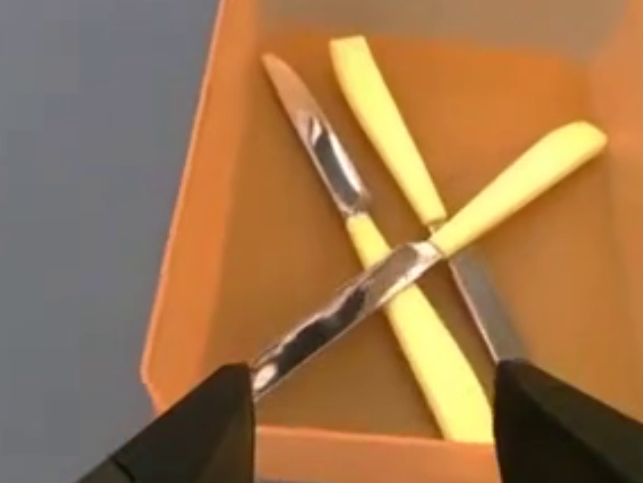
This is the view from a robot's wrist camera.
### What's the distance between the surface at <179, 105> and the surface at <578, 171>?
Roughly 18.8 centimetres.

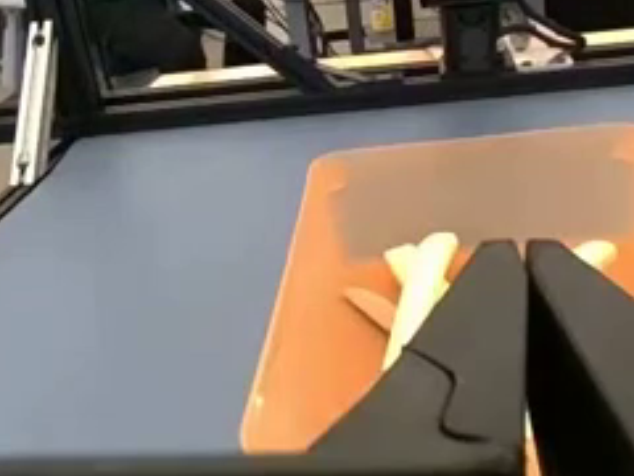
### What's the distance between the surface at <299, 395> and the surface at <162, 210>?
Roughly 28.3 centimetres.

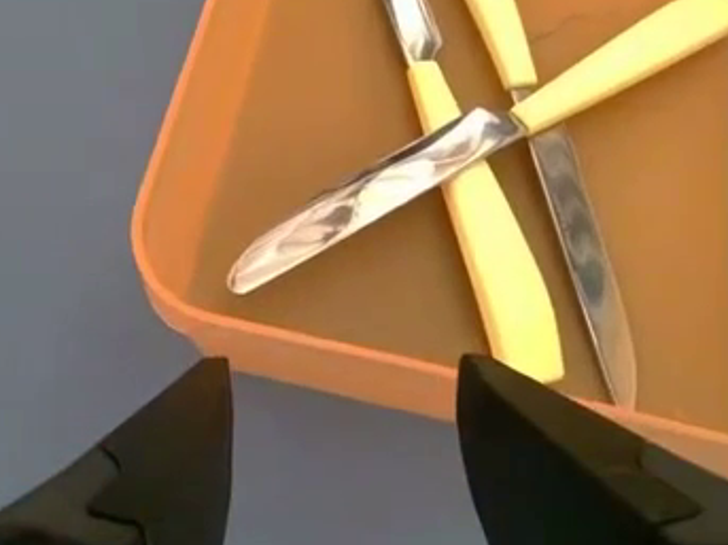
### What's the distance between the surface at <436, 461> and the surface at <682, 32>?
Roughly 16.9 centimetres.

